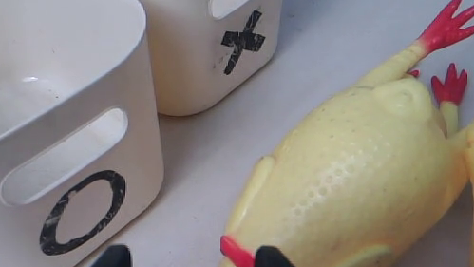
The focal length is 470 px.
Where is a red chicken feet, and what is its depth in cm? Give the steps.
Pixel: (444, 32)
Edges: (439, 12), (465, 38)
Span in the image = √((465 - 439)² + (38 - 12)²) = 37 px
Real span ≈ 2.3 cm
Depth = focal length × real span / span in the image = 470 × 2.3 / 37 = 29.2 cm
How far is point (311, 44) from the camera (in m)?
0.471
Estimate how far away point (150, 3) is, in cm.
32.2
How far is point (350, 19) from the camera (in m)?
0.489
